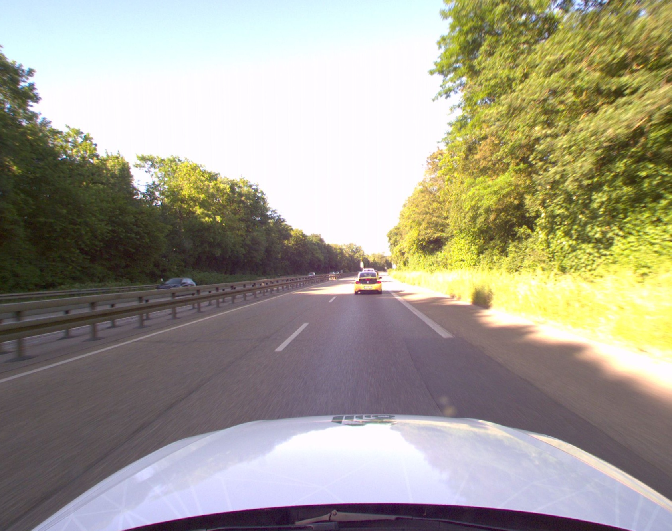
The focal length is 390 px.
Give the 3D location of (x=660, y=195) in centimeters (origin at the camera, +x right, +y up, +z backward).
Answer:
(982, 209, -1114)

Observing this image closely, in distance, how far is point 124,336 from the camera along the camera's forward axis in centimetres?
941

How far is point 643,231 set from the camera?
11.9 metres

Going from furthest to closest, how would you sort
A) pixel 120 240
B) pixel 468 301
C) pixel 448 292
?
1. pixel 120 240
2. pixel 448 292
3. pixel 468 301

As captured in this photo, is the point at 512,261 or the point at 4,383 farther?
the point at 512,261

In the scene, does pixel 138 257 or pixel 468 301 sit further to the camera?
pixel 138 257

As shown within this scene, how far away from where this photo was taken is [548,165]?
11181mm

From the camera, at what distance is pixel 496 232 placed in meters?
26.9

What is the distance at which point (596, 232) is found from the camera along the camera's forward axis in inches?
511

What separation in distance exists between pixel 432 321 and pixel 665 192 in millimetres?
7913

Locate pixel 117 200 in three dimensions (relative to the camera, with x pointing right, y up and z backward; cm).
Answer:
(-2058, 610, -3812)

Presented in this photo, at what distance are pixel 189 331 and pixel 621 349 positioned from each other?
9.55 metres

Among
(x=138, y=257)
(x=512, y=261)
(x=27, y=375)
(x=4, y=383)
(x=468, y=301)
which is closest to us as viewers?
(x=4, y=383)

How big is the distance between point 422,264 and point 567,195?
134 ft

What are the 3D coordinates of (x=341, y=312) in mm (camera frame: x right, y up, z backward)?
(260, -1669, -13948)

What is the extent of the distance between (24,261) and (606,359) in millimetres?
33961

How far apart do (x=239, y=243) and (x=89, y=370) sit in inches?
2376

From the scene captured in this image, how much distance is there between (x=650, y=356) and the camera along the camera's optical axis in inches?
251

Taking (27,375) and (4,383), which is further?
(27,375)

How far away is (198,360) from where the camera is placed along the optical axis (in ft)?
21.9

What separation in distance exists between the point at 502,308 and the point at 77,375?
12585mm

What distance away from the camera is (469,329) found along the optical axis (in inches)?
382

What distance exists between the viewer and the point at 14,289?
27.0 meters
